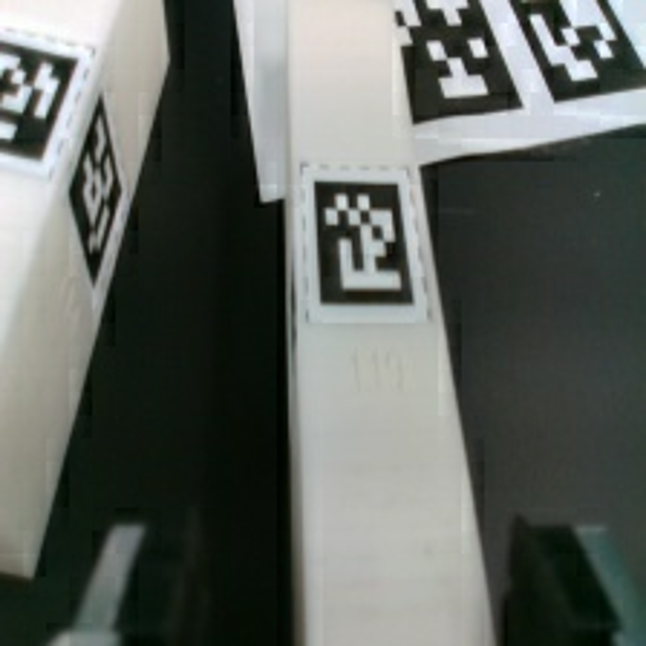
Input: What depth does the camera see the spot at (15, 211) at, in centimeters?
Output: Approximately 9.1 centimeters.
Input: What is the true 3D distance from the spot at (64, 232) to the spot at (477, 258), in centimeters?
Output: Approximately 11.1 centimeters.
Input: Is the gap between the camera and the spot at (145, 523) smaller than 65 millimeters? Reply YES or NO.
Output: NO.
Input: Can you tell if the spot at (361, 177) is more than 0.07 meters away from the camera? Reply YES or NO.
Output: YES.
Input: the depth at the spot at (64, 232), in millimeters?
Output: Approximately 100 millimeters.
